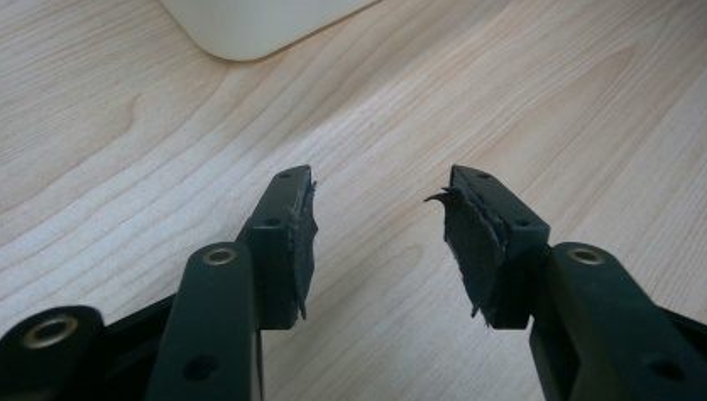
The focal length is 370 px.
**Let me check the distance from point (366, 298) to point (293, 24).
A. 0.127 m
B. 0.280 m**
A

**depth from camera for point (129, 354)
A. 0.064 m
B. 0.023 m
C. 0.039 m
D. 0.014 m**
A

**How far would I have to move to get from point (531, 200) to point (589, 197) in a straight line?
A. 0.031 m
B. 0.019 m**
A

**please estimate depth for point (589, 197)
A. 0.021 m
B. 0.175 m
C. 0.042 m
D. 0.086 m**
B

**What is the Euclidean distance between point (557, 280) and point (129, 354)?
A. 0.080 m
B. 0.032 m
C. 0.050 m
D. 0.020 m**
A

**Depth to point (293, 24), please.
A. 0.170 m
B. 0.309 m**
A

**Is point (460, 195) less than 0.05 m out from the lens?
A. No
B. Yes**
A

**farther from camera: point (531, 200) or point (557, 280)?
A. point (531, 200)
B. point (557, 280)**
A

